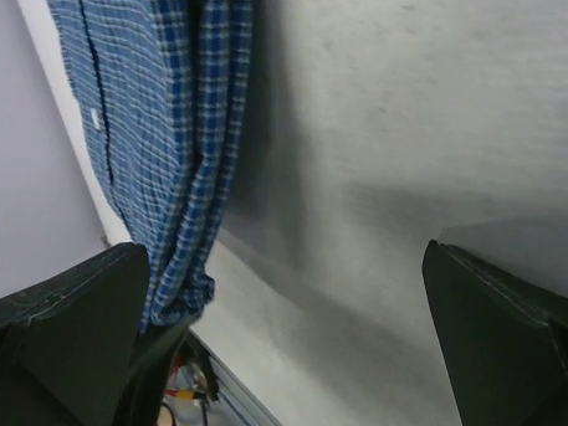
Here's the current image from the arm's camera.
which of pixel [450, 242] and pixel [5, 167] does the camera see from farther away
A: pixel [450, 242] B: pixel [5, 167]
B
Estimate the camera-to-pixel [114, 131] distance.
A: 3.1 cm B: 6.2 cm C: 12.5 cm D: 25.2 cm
D
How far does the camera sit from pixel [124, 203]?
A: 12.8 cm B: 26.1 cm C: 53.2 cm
B
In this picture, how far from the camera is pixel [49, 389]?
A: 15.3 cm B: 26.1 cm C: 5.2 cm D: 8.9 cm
D
